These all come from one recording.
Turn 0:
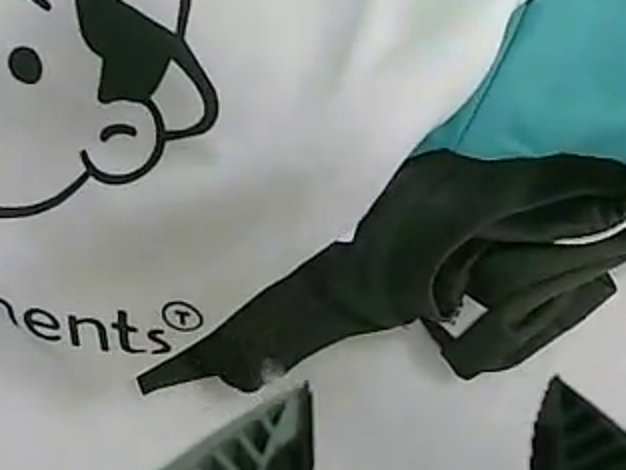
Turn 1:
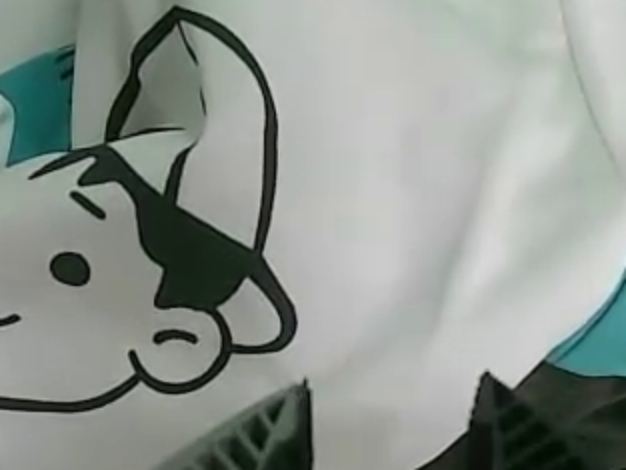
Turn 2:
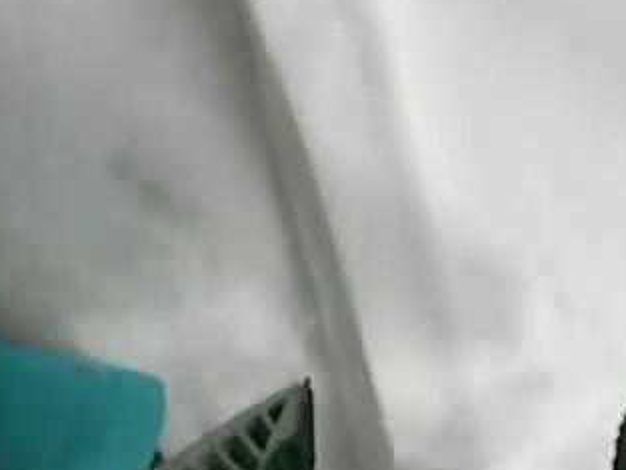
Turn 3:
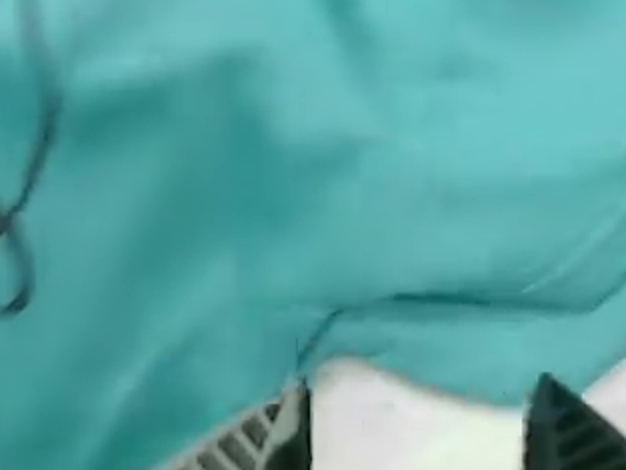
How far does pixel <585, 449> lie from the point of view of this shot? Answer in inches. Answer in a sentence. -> Pixel <585, 449> is at a depth of 4.2 inches.
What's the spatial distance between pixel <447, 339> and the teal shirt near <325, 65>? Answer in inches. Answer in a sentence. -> The 3D distance between pixel <447, 339> and the teal shirt near <325, 65> comes to 2.8 inches.
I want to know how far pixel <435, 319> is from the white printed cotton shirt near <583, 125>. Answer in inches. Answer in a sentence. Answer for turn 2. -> The vector from pixel <435, 319> to the white printed cotton shirt near <583, 125> has a length of 1.5 inches.
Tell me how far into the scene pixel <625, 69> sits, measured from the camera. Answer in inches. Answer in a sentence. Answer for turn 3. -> Pixel <625, 69> appears at a camera distance of 8.0 inches.
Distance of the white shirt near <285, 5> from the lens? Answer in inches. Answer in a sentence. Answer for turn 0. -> The white shirt near <285, 5> lies at roughly 8.9 inches from the camera.
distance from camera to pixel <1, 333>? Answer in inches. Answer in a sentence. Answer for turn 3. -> Measured from the camera, pixel <1, 333> is 9.3 inches away.
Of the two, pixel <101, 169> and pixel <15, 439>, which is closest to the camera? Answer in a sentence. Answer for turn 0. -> Of pixel <101, 169> and pixel <15, 439>, the shallower in depth is pixel <101, 169>.
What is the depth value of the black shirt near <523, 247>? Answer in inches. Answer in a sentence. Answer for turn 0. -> The distance from the camera to the black shirt near <523, 247> is 10.2 inches.
